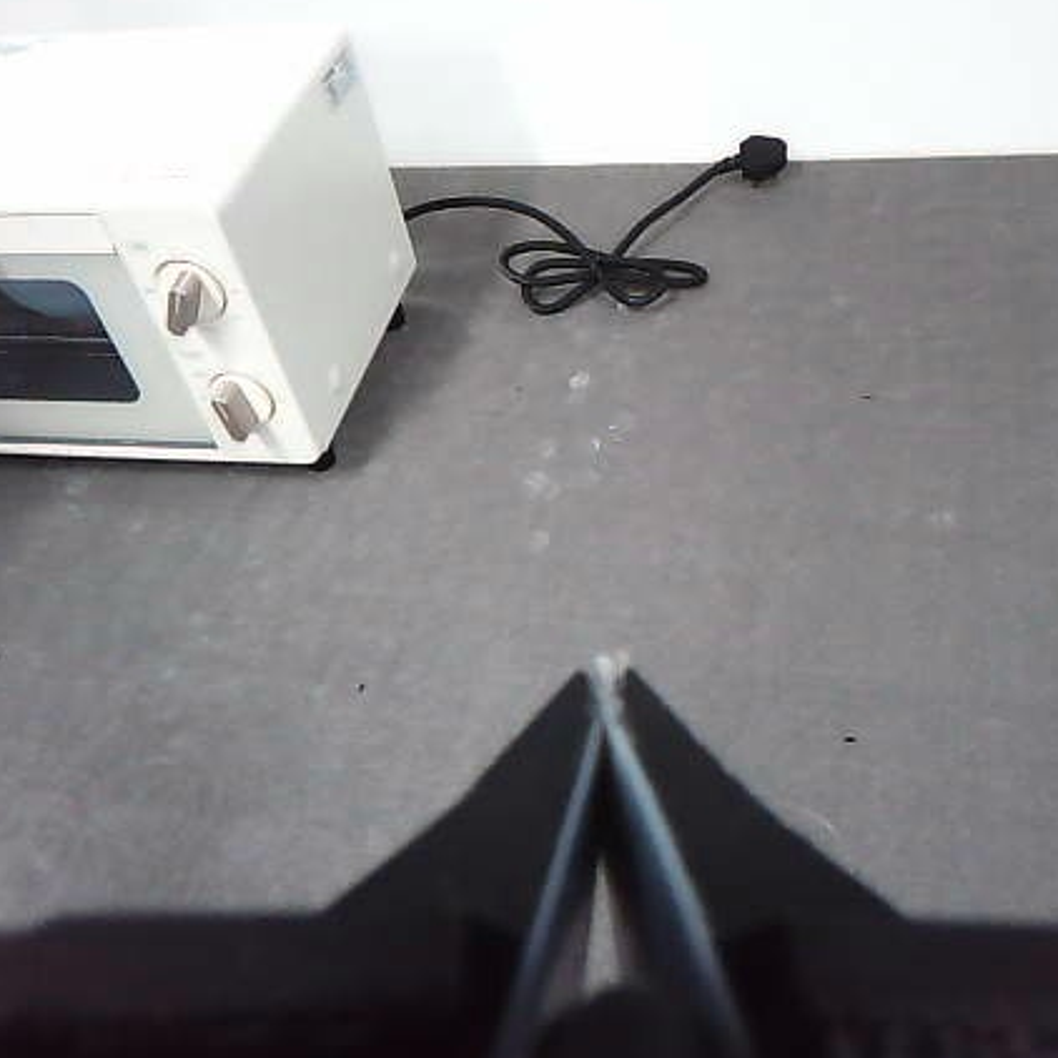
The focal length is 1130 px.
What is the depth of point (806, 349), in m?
0.732
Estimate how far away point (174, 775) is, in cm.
55.7
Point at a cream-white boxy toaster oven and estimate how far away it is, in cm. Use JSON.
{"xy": [96, 244], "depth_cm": 56.7}
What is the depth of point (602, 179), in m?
0.909
